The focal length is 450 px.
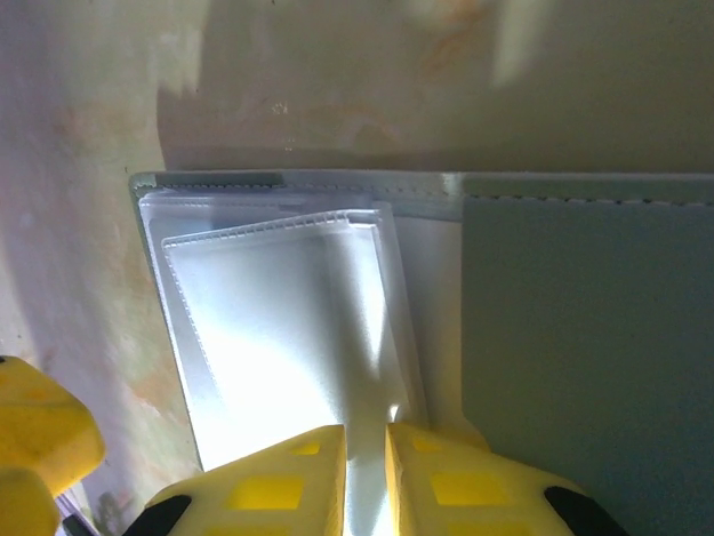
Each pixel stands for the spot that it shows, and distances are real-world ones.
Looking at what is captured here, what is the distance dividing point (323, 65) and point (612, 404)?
0.07 m

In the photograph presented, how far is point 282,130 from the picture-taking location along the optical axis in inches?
3.67

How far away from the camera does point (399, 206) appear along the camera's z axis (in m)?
0.08

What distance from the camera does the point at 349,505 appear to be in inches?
4.11

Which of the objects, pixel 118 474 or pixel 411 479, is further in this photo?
pixel 118 474

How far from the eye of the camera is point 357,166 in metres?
0.08

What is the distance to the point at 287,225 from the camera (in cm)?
8.8

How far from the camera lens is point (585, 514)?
57 mm

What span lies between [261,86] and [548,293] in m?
0.07

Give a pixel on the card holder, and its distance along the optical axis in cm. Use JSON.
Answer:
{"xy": [585, 338], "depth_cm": 6.2}

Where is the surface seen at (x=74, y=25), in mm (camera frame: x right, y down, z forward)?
(-87, -75, 136)

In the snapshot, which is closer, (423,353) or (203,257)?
(423,353)

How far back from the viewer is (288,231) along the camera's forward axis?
88mm

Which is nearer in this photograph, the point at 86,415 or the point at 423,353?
the point at 423,353

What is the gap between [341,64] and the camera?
0.260 feet

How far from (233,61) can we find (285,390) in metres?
0.07

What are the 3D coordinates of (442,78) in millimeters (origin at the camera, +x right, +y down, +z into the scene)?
(13, -29, 68)

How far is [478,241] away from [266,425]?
77 millimetres
